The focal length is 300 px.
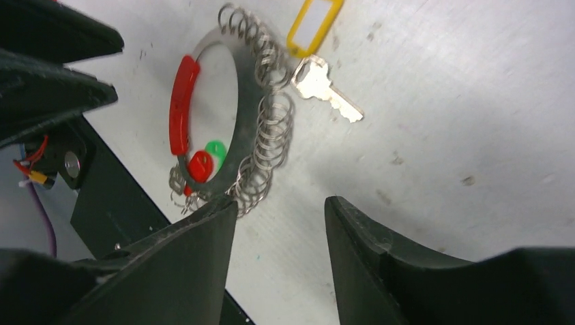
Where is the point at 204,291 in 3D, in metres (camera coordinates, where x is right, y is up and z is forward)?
(-0.025, -0.040, 0.090)

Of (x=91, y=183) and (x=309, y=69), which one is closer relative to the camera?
(x=309, y=69)

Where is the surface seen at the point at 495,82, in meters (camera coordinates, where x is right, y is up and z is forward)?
(0.100, 0.039, 0.141)

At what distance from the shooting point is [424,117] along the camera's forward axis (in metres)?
0.16

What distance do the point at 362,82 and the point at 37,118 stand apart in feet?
0.56

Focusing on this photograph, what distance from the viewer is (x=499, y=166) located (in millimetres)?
146

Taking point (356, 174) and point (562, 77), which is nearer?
point (562, 77)

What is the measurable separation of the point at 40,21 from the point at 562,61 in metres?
0.26

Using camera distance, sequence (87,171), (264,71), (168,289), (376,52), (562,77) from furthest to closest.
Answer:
(87,171) → (264,71) → (376,52) → (562,77) → (168,289)

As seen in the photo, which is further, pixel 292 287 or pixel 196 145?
pixel 196 145

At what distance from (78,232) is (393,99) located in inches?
15.45

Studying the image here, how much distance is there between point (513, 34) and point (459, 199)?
82 millimetres

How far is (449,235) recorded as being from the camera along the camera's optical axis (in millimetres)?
162

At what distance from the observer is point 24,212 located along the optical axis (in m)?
0.43

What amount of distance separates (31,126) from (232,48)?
12.7cm

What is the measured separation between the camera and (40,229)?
1.359 ft

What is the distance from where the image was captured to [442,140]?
15.6 cm

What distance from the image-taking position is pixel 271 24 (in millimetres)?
193

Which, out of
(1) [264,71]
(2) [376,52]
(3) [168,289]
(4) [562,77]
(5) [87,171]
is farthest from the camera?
(5) [87,171]

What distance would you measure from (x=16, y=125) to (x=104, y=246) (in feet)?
0.77

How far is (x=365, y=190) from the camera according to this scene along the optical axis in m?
0.18

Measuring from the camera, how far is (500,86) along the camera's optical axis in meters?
0.14

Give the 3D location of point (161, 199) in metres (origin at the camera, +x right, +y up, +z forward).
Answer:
(-0.118, -0.035, 0.276)
